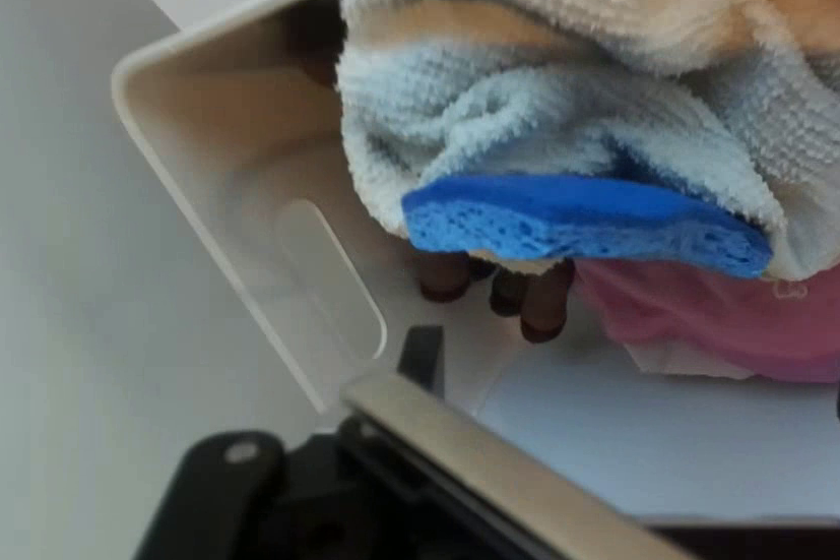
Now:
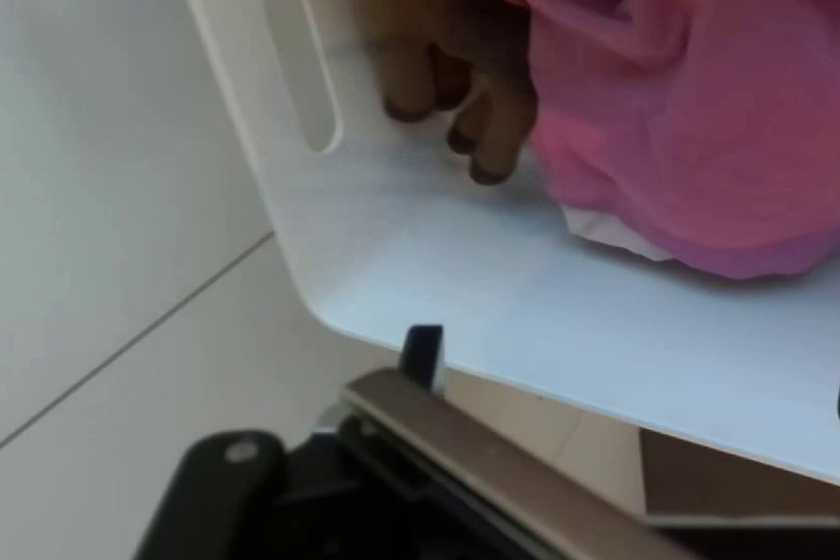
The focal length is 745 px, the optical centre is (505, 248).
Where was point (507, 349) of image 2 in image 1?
hidden
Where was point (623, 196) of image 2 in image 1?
[687, 327]
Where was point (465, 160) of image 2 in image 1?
[514, 321]
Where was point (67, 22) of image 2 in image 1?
[106, 286]
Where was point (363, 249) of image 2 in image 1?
hidden
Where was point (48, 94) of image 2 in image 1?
[100, 358]
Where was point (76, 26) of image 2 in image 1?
[115, 287]
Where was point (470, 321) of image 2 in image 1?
hidden
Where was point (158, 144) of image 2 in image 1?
[213, 375]
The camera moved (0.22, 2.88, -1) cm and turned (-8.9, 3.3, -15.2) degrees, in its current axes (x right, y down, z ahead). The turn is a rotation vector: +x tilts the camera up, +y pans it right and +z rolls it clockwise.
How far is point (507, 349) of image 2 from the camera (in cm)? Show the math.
Match in image 1: hidden, so can't triangulate
Estimated depth ≈ 41.2 cm
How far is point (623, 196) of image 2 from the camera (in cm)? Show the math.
Match in image 1: (687, 327)
Lens distortion: small
With the camera's turn undone = (687, 327) rotated by (8.9, -3.3, 15.2) degrees = (630, 250)
Parallax in y = 250 − 196 = 54 px
Pixels from centre = 250 − 248 = 2 px
Depth = (focal length × move down − pixels from centre × move ahead) ÷ parallax = (745 × 2.88 − 2 × (-1)) ÷ 54 = (2145.6 − (-2)) ÷ 54 = 2147.6 ÷ 54 = 39.8 cm
